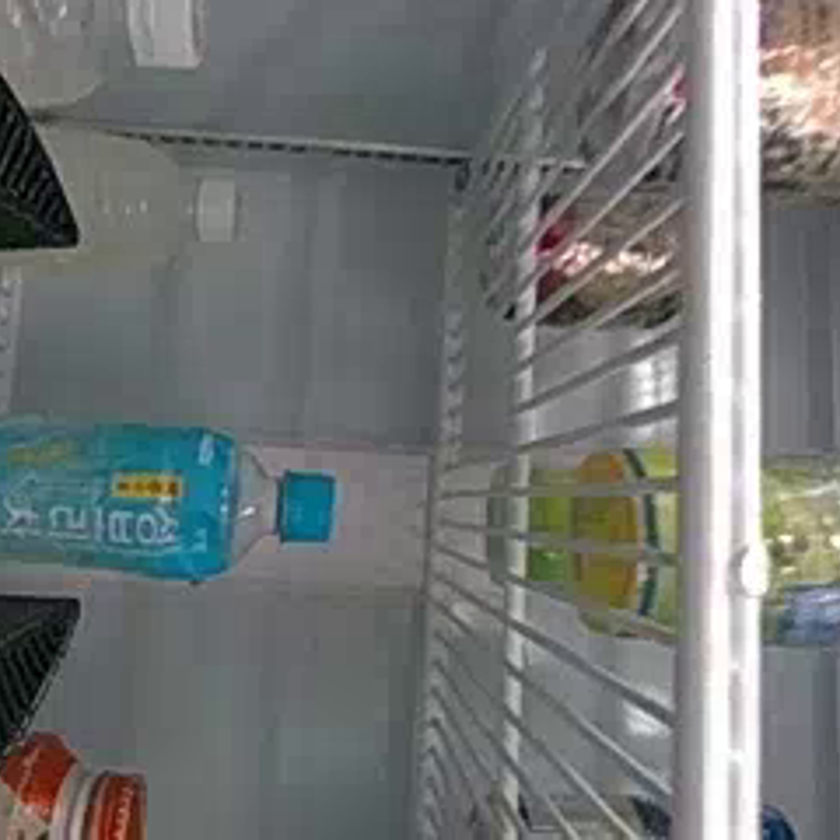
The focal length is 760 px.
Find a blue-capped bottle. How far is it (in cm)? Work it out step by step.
Position in the image: (85, 502)
Opposite edges: (77, 560), (89, 427)
Size in the image = sqrt((89 - 77)^2 + (560 - 427)^2) = 134 px
Real size ≈ 5.5 cm
Depth = focal length * real size / size in the image = 760 * 5.5 / 134 = 31.2 cm
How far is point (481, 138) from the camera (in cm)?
45.0
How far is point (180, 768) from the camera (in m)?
0.470
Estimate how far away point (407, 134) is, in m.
0.465
